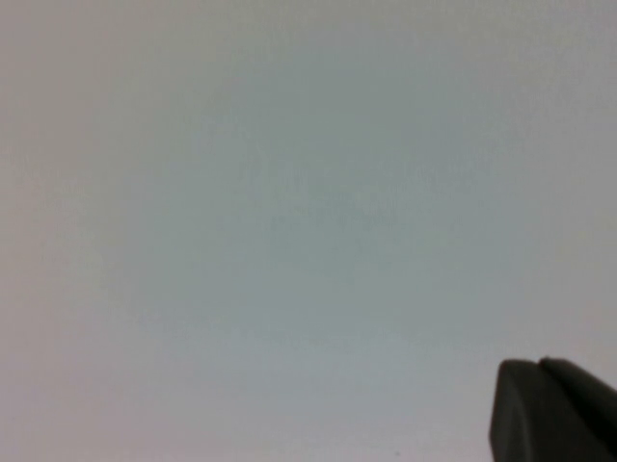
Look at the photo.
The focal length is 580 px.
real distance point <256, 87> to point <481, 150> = 0.174 meters
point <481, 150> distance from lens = 0.435 meters
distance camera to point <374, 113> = 0.435 meters
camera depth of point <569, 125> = 0.427 meters
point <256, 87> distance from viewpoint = 0.438 meters
